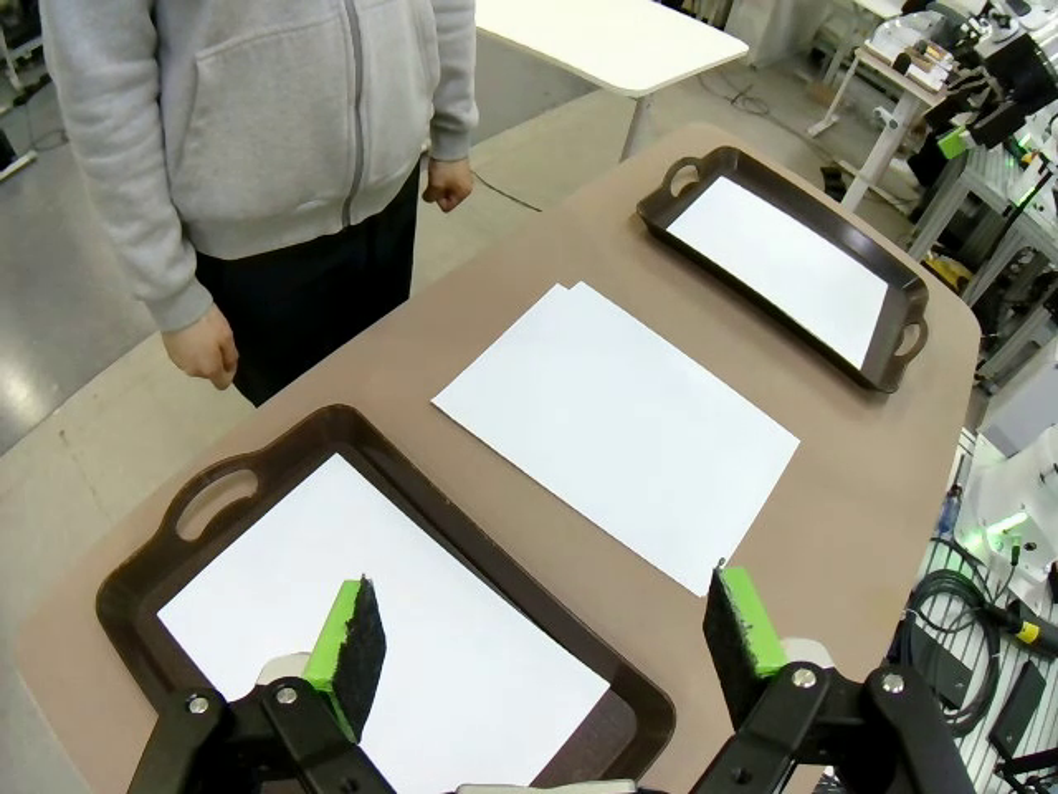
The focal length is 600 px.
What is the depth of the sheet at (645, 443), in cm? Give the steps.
Physical span ≈ 30.1 cm
Edge pixels: (501, 338), (751, 520)
Span in pixels = √((751 - 501)² + (520 - 338)²) = 309 px
Depth = focal length · physical span / span in pixels = 600 · 30.1 / 309 = 58.4 cm
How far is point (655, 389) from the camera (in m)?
0.590
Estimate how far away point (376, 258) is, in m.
0.743
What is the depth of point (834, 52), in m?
3.563
